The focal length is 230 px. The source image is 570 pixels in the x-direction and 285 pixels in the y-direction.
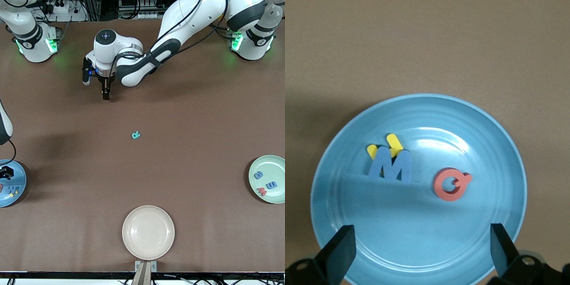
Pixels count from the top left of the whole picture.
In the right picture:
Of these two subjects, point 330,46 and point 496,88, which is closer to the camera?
point 330,46

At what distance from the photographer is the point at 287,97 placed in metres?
0.21

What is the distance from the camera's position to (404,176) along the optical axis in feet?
0.69

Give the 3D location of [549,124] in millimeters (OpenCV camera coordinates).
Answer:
(132, -20, 243)

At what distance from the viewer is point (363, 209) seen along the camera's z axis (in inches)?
8.67

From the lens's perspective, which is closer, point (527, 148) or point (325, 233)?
point (325, 233)

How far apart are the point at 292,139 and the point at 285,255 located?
0.364 ft

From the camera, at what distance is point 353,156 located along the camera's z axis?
0.21m

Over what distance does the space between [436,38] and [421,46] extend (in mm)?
17

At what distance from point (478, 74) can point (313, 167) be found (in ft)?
0.59

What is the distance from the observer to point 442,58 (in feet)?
0.72

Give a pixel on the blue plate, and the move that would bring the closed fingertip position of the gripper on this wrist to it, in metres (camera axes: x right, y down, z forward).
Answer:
[507, 154], offset (0.081, -0.049, 0.056)

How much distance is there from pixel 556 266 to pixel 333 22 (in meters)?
0.35

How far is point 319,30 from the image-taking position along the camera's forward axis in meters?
0.20

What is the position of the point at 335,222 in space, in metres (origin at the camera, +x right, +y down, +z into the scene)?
(-0.083, 0.073, 0.212)

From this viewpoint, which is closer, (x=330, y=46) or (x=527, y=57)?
(x=330, y=46)

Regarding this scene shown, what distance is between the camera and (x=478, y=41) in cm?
22.3

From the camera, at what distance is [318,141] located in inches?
8.41
